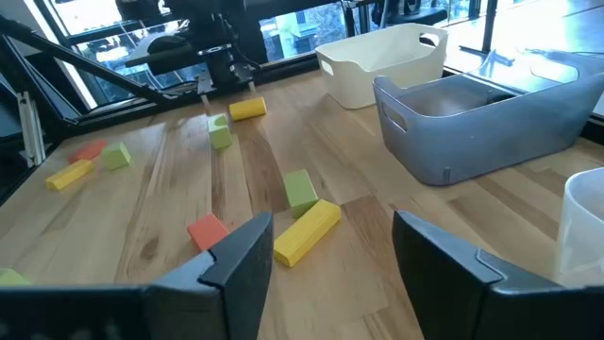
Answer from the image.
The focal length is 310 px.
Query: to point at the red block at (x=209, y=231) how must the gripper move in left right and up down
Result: Needs 10.6 cm left and 10.4 cm down to point at the red block at (x=209, y=231).
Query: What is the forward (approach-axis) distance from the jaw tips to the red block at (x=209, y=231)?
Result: Something like 16.1 cm.
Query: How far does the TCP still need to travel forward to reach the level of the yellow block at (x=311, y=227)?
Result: Looks like 14.9 cm.
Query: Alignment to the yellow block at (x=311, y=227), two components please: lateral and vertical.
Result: Approximately 0.7 cm left and 9.1 cm down.
